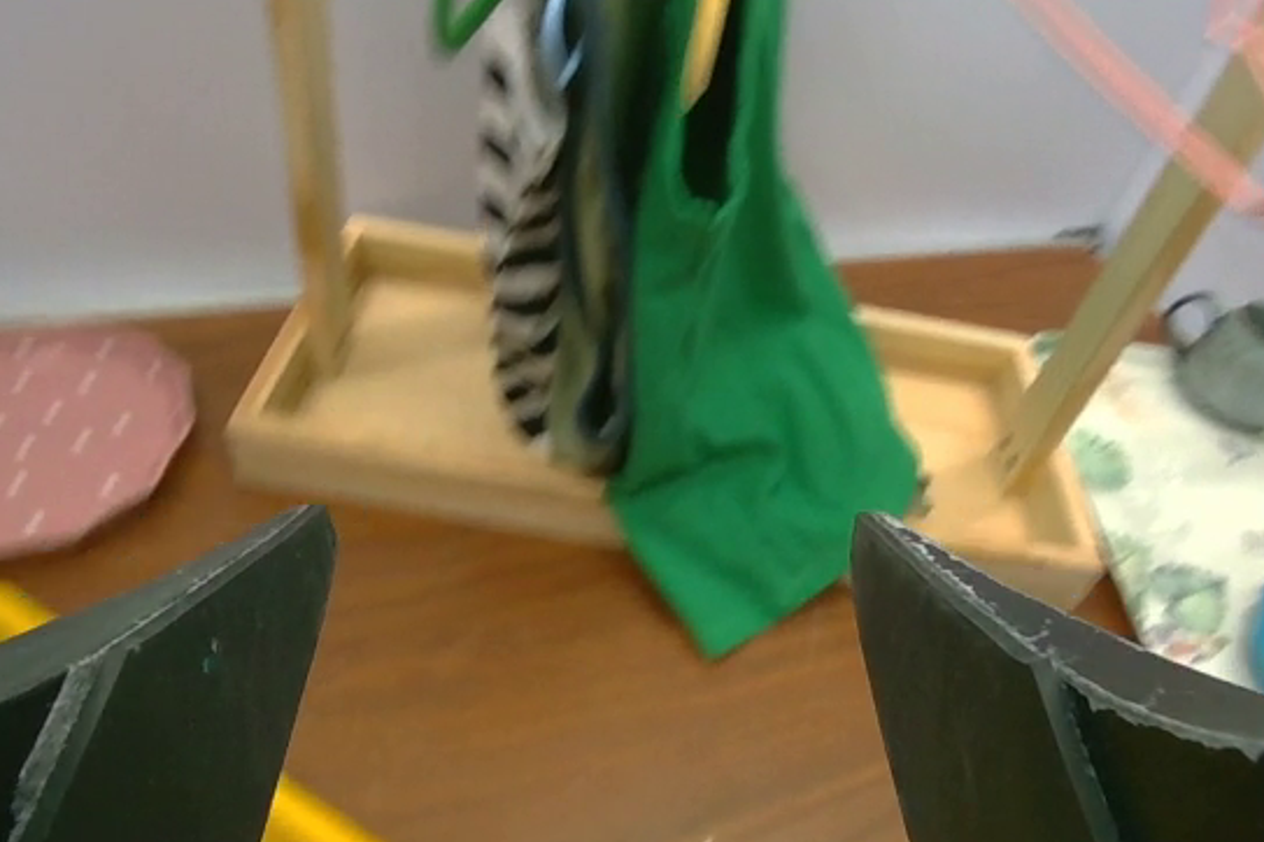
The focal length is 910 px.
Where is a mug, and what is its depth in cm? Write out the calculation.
Pixel: (1253, 368)
Edge pixels: (1219, 420), (1259, 301)
Size in the image = √((1259 − 1219)² + (420 − 301)²) = 126 px
Physical size ≈ 10.8 cm
Depth = focal length × physical size ÷ size in the image = 910 × 10.8 ÷ 126 = 78.0 cm
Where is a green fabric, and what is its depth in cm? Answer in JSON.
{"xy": [767, 438], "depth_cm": 57.0}
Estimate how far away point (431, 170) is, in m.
0.74
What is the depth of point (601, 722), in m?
0.51
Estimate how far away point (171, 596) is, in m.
0.10
